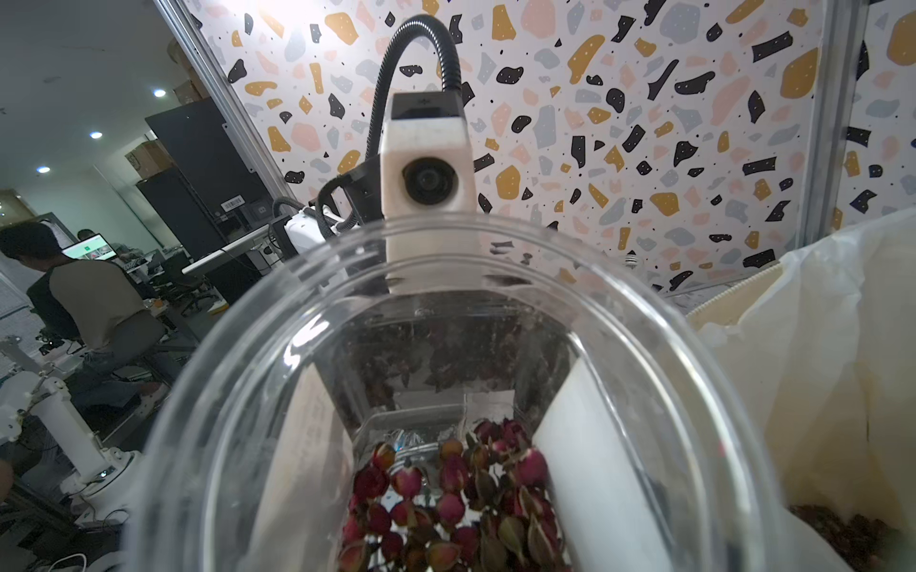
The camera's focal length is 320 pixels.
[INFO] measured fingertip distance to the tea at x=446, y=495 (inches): 0.3
